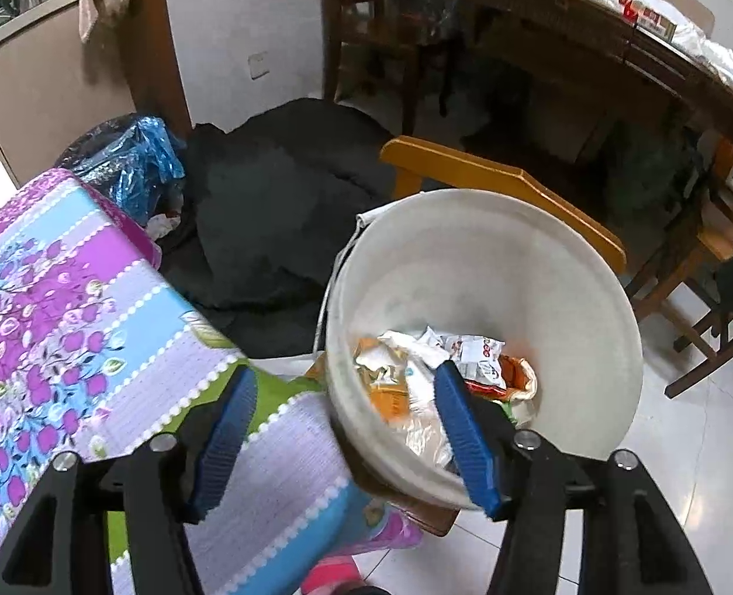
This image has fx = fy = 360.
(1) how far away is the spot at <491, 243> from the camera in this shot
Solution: 12.9 inches
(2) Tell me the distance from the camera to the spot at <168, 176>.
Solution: 30.9 inches
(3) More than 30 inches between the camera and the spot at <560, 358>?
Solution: no
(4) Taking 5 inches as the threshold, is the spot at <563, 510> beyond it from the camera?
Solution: no
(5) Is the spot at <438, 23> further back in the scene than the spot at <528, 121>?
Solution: yes
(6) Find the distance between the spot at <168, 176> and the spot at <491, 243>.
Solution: 32.3 inches
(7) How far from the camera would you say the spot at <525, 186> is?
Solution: 12.9 inches
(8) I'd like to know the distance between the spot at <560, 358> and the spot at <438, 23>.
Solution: 58.3 inches
